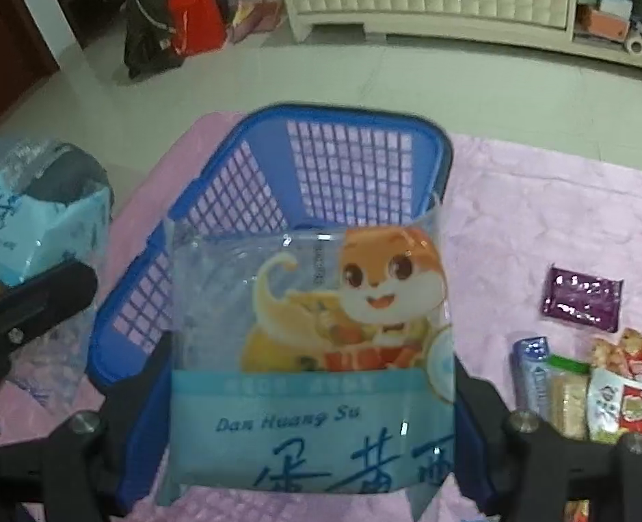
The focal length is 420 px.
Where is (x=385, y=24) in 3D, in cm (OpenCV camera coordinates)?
(24.5, -85.0, 132.5)

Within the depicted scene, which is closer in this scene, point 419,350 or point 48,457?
point 48,457

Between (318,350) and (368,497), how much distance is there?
0.711 feet

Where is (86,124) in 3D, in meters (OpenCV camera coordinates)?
(-0.990, -0.562, 1.495)

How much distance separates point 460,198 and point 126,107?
5.085ft

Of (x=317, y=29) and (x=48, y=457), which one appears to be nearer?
(x=48, y=457)

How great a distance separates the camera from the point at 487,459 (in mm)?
71

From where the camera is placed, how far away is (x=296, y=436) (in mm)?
86

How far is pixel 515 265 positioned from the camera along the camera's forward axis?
33.5 cm

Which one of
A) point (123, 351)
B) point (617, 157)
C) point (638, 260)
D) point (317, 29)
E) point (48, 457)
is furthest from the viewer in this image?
point (317, 29)

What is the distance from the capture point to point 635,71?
42.24 inches

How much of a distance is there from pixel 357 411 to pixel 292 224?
324mm

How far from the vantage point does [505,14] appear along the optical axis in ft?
3.71

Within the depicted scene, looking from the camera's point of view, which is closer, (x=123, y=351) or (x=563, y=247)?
(x=123, y=351)

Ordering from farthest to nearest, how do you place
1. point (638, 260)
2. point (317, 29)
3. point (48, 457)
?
point (317, 29), point (638, 260), point (48, 457)

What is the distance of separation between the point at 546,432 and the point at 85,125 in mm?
1860

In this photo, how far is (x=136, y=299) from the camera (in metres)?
0.26

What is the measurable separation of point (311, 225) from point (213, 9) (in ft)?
5.16

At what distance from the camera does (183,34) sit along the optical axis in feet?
4.95

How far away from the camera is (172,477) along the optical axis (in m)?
0.09

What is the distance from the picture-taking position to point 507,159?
407 millimetres

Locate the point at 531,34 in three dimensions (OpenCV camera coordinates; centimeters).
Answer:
(73.5, -75.6, 114.5)

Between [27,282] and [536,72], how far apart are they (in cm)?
145.1
